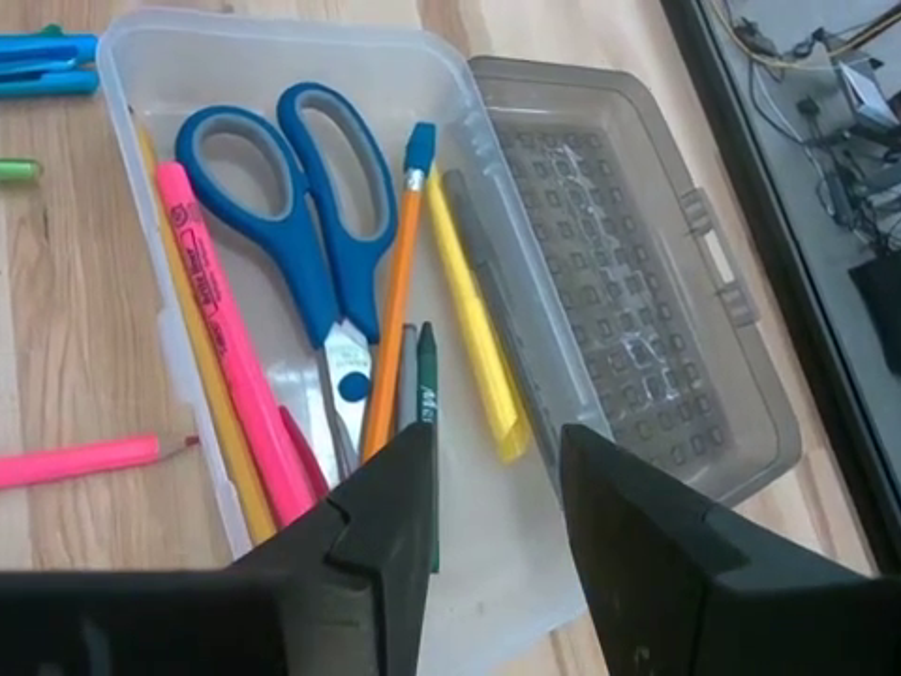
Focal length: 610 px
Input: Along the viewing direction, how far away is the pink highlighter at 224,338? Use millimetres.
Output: 187
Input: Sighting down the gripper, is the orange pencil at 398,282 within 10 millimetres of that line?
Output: No
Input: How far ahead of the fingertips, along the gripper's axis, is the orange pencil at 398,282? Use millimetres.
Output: 119
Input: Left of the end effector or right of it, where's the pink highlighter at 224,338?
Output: left
